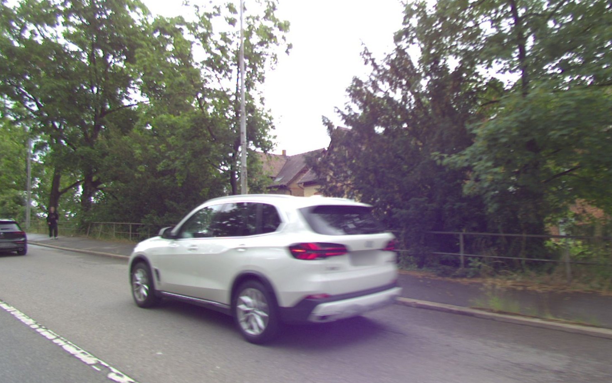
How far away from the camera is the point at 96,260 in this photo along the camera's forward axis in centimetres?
1620

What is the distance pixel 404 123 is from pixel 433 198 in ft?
7.12

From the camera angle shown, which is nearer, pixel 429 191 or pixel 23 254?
pixel 429 191

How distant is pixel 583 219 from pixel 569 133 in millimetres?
1652

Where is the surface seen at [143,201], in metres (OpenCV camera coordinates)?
(-7.65, 0.45, 20.17)

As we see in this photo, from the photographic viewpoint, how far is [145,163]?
66.2 ft

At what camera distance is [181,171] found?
18.8 meters

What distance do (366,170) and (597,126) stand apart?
4984 millimetres

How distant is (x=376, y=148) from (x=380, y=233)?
6418mm

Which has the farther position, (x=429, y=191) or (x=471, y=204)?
(x=429, y=191)

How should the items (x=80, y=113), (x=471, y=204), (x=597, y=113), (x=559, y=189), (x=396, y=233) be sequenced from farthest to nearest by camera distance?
1. (x=80, y=113)
2. (x=471, y=204)
3. (x=559, y=189)
4. (x=597, y=113)
5. (x=396, y=233)

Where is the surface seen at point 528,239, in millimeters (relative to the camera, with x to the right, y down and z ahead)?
(4603, 968, 8259)

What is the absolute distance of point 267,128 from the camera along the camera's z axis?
19.0m

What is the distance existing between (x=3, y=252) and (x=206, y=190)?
849 cm

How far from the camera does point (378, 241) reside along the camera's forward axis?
3.87 meters

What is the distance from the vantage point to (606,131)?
690 centimetres

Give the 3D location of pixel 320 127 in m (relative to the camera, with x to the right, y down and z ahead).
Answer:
(0.45, -1.85, 12.47)

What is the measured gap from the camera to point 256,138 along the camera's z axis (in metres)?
17.0

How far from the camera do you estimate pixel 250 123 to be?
16.6 meters

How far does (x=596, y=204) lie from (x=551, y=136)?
6300 millimetres

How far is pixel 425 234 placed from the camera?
4.19 metres

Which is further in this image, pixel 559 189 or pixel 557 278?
pixel 559 189

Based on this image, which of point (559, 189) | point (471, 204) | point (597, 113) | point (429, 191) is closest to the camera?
point (597, 113)
